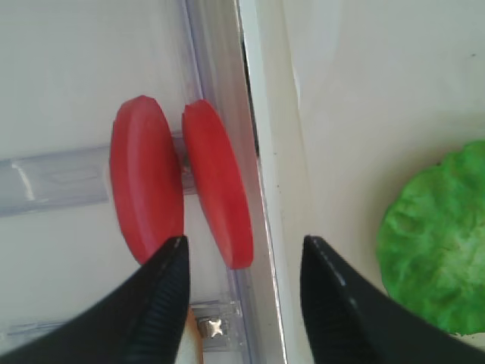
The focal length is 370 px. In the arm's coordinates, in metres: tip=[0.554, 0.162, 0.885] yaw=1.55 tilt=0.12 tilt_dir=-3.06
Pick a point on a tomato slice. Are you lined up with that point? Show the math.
Tomato slice: pixel (216, 172)
Going straight down, the gripper lands at: (246, 225)
Gap right in the picture: about -0.011 m
Gap up in the picture: about 0.021 m
Picture right, in the arm's axes = (cos(yaw), sin(yaw)) = (cos(1.55), sin(1.55)) = (0.021, 1.000)
Picture up, in the arm's axes = (-sin(yaw), cos(yaw)) = (-1.000, 0.021)
Move = gap right * picture right + gap up * picture up = -0.011 * (0.021, 1.000) + 0.021 * (-1.000, 0.021) = (-0.021, -0.011) m
Target = tip + move = (0.554, 0.162) + (-0.021, -0.011) = (0.533, 0.151) m
Distance to move = sqrt((-0.021)^2 + (-0.011)^2) = 0.024 m
Lined up (within 0.02 m)? 0.024 >= 0.02, so no
